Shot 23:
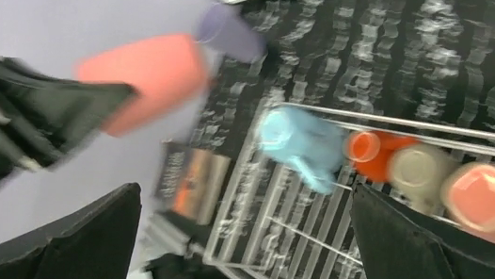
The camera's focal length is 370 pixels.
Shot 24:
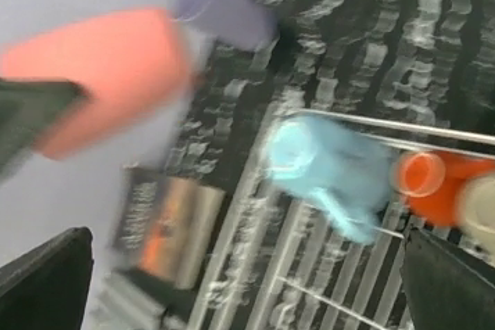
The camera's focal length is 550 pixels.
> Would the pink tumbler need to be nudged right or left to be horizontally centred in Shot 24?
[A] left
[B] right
B
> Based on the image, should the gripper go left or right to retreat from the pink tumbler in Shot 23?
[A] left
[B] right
B
